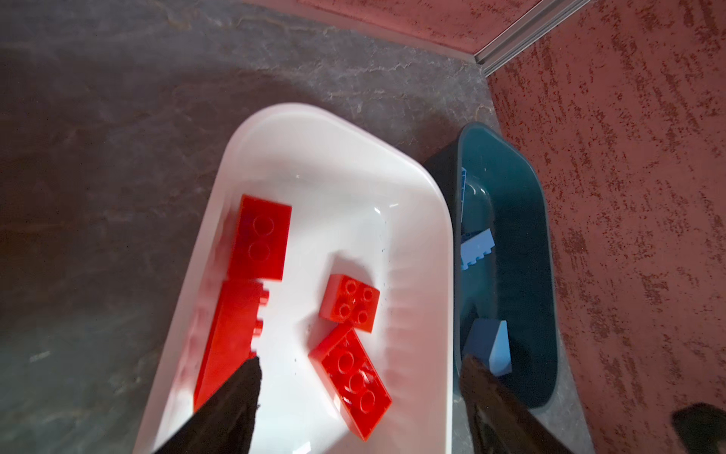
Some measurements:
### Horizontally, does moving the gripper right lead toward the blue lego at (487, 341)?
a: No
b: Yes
b

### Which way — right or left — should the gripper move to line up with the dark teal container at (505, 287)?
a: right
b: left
a

